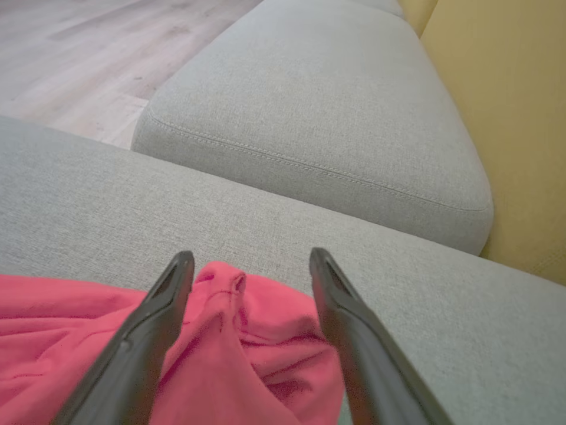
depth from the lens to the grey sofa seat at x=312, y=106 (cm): 46.9
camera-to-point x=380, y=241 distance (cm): 27.4
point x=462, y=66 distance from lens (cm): 77.5
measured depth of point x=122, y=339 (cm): 6.4
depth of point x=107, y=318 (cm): 12.7
